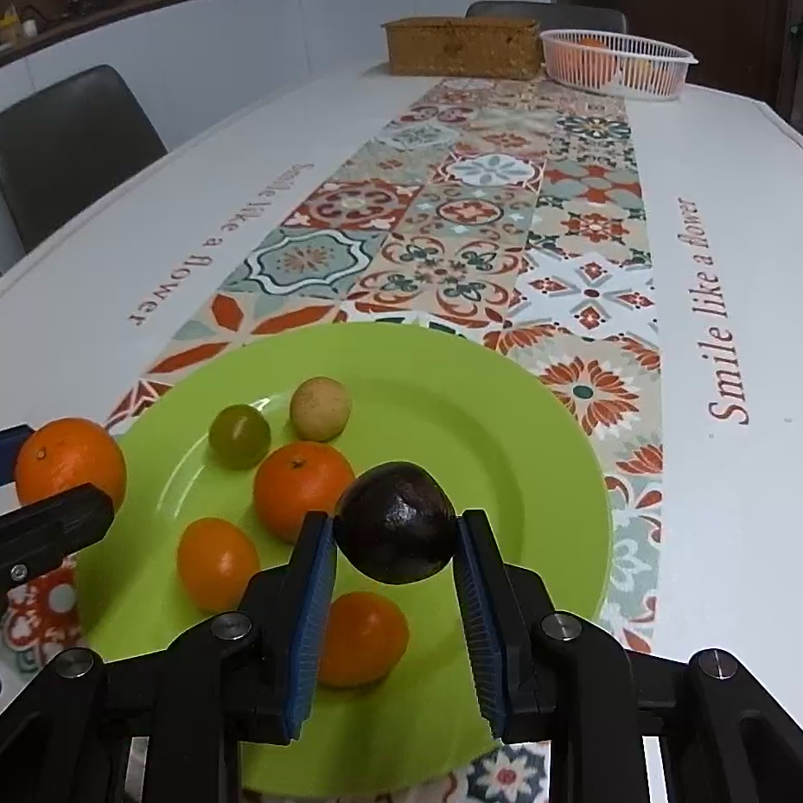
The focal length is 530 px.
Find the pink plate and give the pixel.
not in this picture
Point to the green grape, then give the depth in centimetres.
(239, 436), 22.5 centimeters
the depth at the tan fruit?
about 23.0 centimeters
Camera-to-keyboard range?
no keyboard in view
